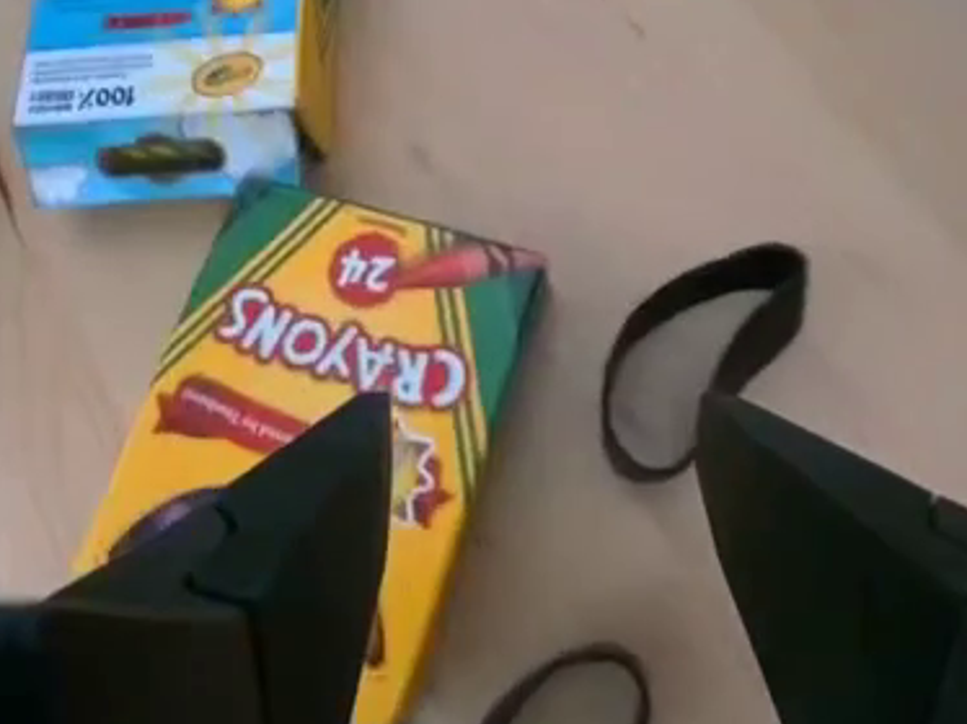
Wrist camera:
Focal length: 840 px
I'm aiming for the crayon box near [174, 96]: left or right from here?
left

Project the fingertip-to-crayon box near [174, 96] vector onto the approach axis: how long is it (centimetres)? Number only.
10.5

